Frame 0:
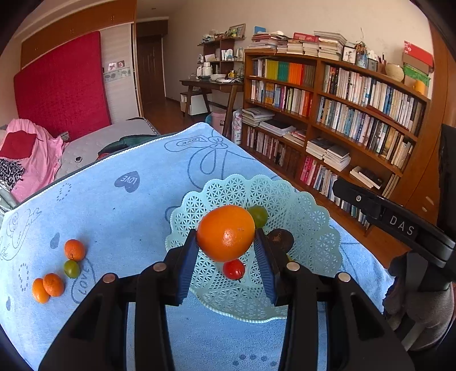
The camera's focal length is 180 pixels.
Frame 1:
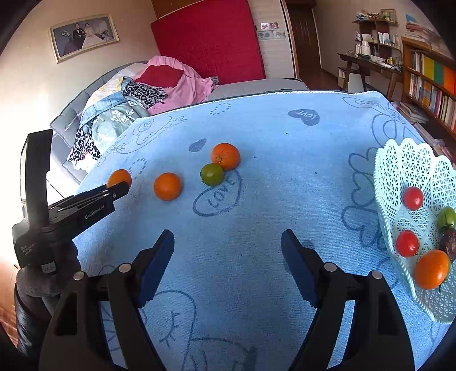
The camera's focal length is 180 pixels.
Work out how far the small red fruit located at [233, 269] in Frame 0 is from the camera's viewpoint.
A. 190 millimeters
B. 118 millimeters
A.
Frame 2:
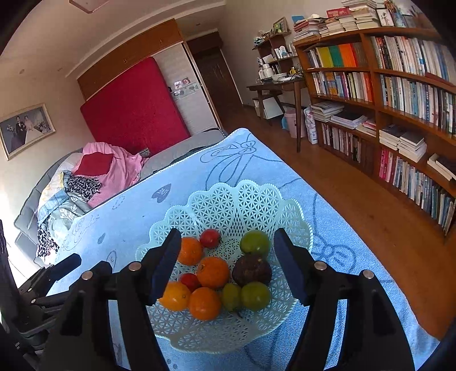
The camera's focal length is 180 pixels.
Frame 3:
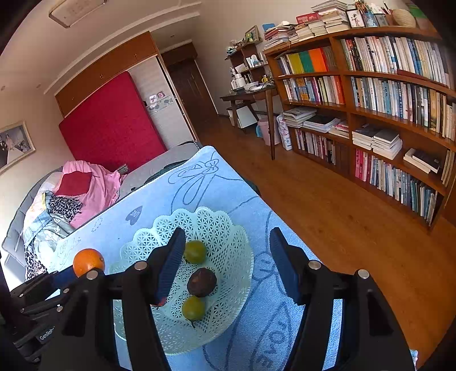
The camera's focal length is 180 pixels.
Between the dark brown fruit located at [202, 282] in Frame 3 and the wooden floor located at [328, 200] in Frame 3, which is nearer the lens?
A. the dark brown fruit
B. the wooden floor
A.
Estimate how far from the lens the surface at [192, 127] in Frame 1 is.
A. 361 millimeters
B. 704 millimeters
A.
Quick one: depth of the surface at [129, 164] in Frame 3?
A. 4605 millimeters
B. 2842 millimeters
B.
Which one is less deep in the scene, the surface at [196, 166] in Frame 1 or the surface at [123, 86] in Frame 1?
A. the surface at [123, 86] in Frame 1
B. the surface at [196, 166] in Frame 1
B.
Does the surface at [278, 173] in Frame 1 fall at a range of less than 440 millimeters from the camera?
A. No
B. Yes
B.
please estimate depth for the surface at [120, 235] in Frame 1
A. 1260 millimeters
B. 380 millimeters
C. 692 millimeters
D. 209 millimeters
D.
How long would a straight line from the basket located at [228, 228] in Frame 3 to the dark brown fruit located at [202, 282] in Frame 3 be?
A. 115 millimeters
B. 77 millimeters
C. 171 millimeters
B.
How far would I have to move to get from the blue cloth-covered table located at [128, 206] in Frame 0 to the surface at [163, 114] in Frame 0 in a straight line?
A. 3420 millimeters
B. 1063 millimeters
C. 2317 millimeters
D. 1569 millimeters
A.
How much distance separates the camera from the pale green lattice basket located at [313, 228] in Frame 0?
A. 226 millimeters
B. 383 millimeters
A.
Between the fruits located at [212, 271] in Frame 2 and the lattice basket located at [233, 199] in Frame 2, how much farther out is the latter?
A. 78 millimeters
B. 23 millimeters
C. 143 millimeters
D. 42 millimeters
A.
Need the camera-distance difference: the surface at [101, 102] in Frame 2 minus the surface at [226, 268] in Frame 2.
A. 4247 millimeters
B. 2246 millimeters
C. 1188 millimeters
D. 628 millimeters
B.
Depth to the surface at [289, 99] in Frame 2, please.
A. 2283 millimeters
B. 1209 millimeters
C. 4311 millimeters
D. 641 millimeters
A.
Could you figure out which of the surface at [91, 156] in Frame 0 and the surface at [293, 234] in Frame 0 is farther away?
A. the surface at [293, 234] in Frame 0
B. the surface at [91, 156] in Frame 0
B.
